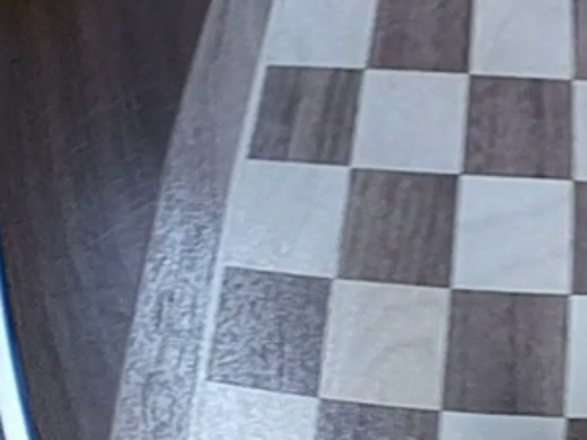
[request] From the surface at <488, 49>, how far is the surface at <390, 308>?
[reply] 7.9 cm
[request] Straight-line distance, the surface at <529, 59> to the surface at <83, 151>?
[reply] 15.3 cm
[request] Estimate the camera's range to the surface at <413, 243>.
[reply] 16.7 cm
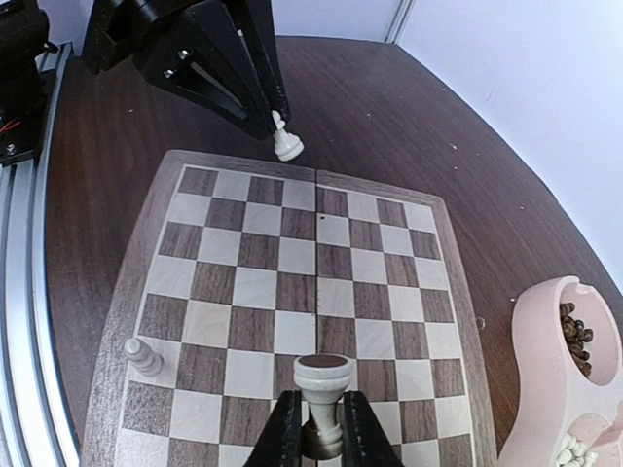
[request] From the surface at <52, 354>, how far is the surface at <300, 415>?
[reply] 21.3 cm
[request] Straight-line distance, the surface at <404, 113> to the surface at <63, 40>?
[reply] 60.6 cm
[request] Estimate the camera's range to the surface at <404, 113>.
[reply] 48.2 cm
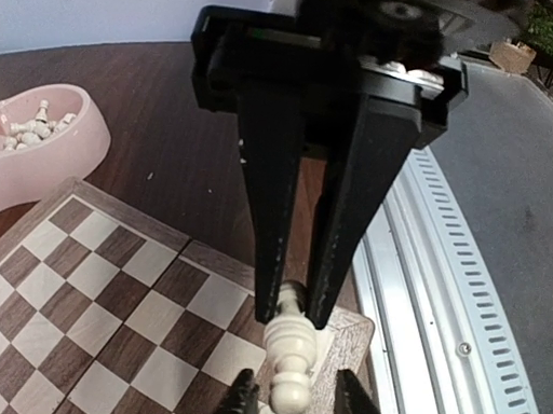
[request] From the surface at <38, 370>, how far is the surface at <58, 181>?
[reply] 19.2 cm
[request] Straight-line distance, the surface at <391, 359> to the surface at <185, 184>?
[reply] 23.5 cm
[request] Estimate the camera's range to the surface at <38, 370>.
[reply] 17.8 cm
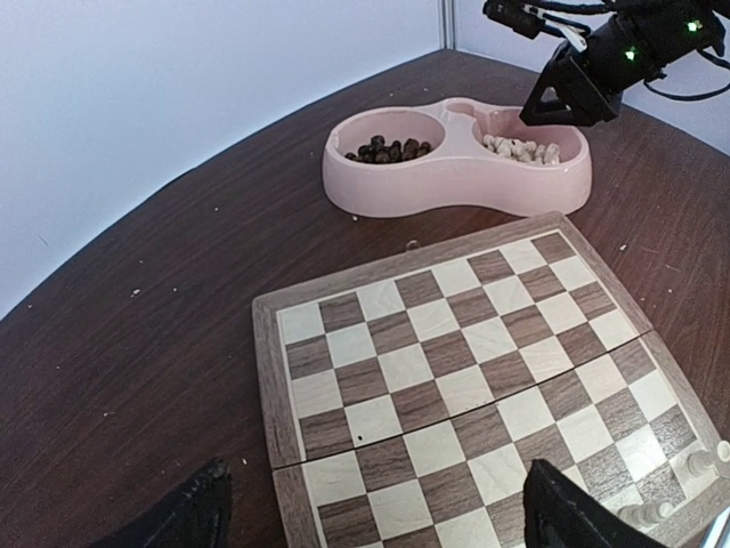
[request] From the surface at <488, 381>, how far is the surface at <517, 263>?
[reply] 10.7 cm
[request] Straight-line distance, the surface at <301, 228> to the surface at <307, 290>?
[reply] 10.7 cm
[request] Estimate the camera's range to the surface at <552, 330>.
[reply] 25.2 cm
